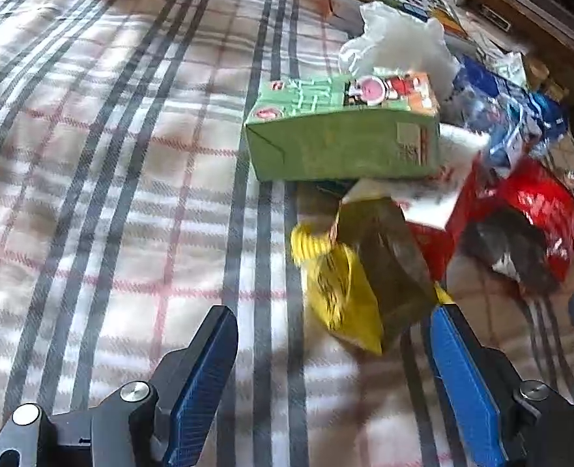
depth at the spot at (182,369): 3.5 inches
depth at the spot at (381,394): 5.9 inches
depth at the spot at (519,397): 2.7 inches
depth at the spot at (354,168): 6.9 inches
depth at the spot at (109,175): 6.8 inches
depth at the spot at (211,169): 7.6 inches
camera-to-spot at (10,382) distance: 4.4 inches
